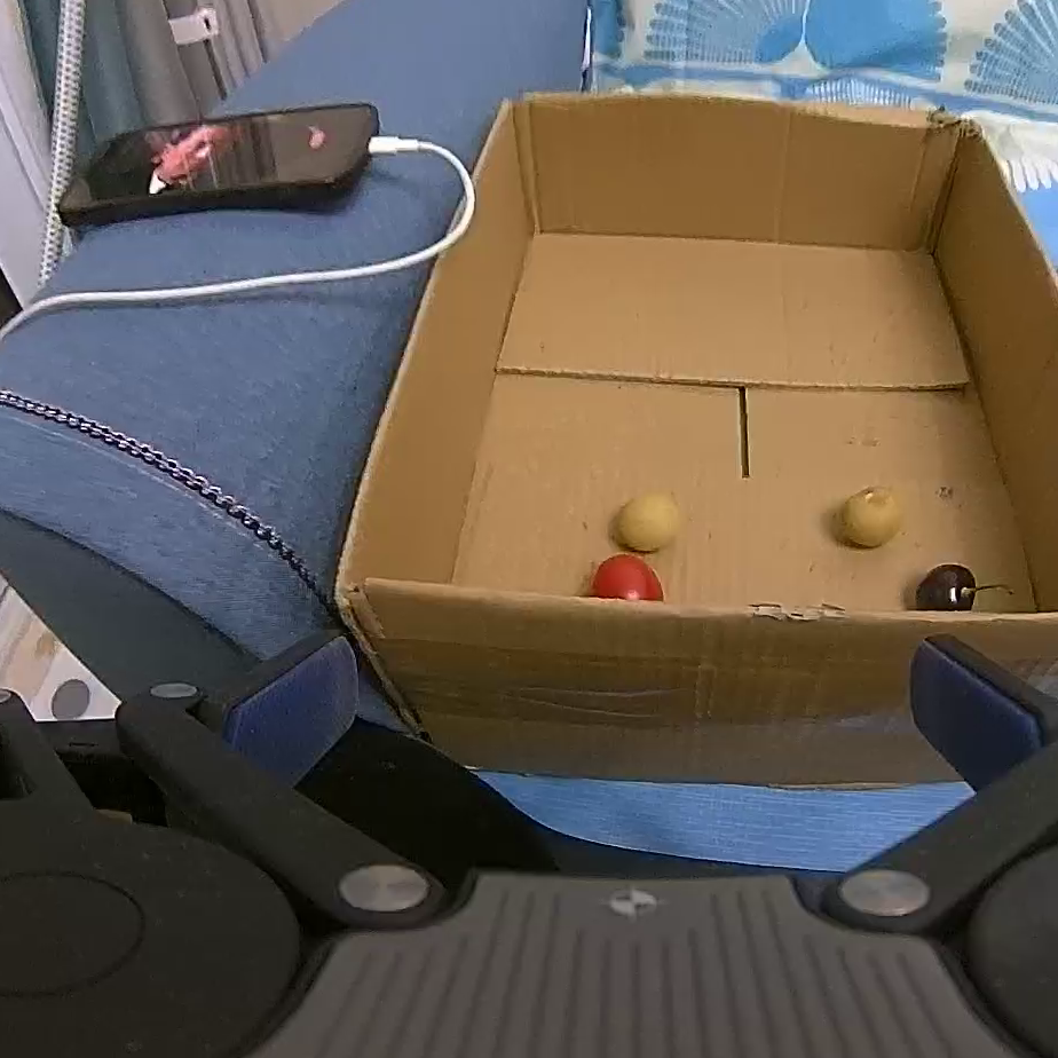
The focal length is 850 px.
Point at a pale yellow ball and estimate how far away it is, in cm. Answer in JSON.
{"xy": [648, 521], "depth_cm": 37.7}
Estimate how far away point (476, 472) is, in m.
0.420
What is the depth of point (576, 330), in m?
0.488
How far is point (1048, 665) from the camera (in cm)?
26.2
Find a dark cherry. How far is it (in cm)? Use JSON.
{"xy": [944, 587], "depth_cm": 34.6}
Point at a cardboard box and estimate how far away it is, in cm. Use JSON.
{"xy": [755, 645], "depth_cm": 26.0}
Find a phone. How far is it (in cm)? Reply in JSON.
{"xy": [222, 160], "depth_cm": 35.8}
